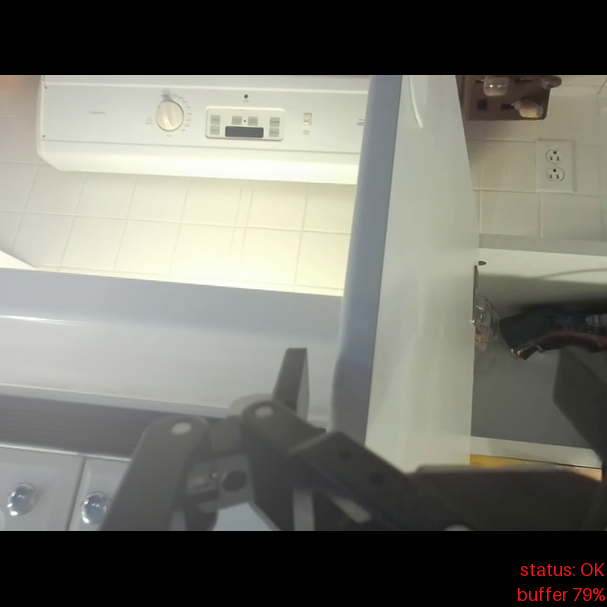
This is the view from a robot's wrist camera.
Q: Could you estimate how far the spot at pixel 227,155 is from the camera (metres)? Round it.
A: 0.84 meters
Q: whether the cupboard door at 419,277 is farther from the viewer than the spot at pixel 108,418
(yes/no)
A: no
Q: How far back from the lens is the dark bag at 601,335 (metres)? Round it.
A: 0.62 meters
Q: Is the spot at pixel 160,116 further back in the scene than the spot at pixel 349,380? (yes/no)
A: yes
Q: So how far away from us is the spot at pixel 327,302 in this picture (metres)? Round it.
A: 0.34 meters
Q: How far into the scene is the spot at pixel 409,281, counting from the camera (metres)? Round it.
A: 0.20 meters
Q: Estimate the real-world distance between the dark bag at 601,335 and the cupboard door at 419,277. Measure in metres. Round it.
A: 0.55 meters
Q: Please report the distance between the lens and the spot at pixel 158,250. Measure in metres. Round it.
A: 0.91 meters
